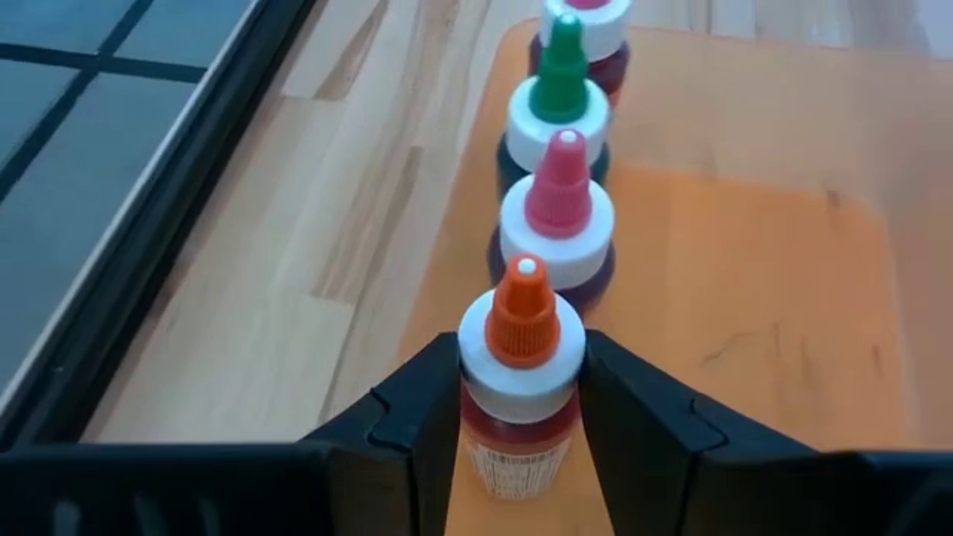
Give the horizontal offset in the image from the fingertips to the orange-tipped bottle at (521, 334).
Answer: Left by 0.002 metres
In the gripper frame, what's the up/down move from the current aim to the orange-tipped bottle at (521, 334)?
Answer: Up by 0.014 metres
